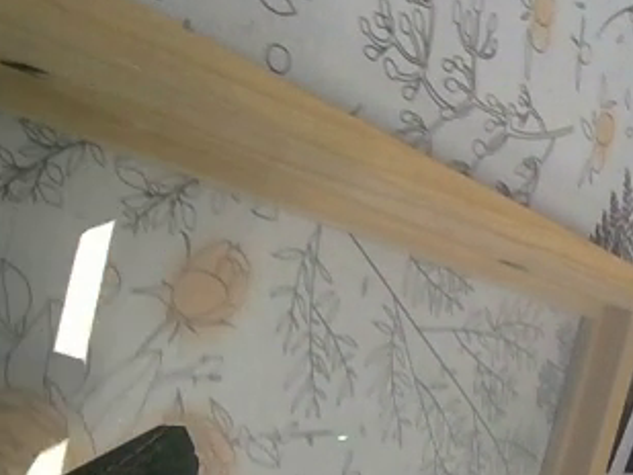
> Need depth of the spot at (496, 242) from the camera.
9.1 in.
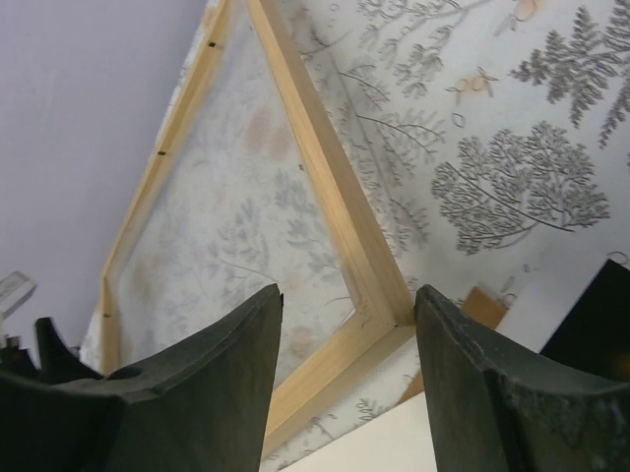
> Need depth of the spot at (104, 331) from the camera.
21.8 in.
